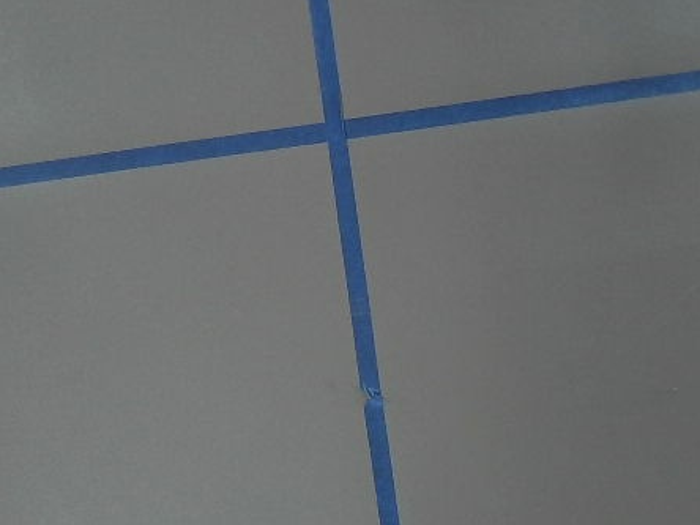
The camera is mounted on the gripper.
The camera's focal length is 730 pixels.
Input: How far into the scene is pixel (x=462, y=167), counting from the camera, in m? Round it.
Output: about 0.37 m
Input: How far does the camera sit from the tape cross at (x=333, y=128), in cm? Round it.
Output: about 37 cm
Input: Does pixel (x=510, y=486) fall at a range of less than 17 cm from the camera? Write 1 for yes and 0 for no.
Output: 0
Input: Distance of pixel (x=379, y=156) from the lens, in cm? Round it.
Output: about 37 cm
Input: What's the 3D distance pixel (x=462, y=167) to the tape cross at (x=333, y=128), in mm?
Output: about 68 mm
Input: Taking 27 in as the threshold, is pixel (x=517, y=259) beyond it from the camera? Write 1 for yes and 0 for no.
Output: 0
